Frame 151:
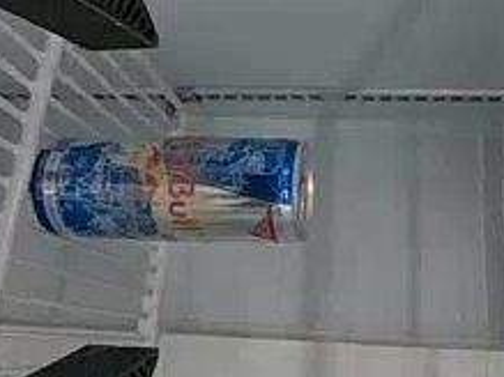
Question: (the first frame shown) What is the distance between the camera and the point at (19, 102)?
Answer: roughly 46.9 cm

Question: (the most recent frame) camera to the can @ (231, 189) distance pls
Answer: roughly 23.6 cm

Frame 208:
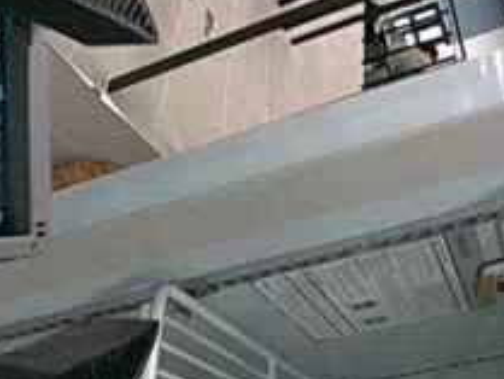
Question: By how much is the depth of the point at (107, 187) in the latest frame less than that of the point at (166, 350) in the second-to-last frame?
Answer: 5.9 cm

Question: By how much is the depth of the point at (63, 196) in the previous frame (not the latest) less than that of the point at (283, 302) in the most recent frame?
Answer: 15.2 cm

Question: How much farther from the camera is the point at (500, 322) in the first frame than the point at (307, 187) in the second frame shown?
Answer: 5.6 cm

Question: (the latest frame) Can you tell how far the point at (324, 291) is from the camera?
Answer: roughly 39.5 cm

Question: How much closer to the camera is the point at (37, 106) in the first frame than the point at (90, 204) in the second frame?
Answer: 6.5 cm

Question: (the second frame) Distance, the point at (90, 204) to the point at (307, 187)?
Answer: roughly 13.1 cm

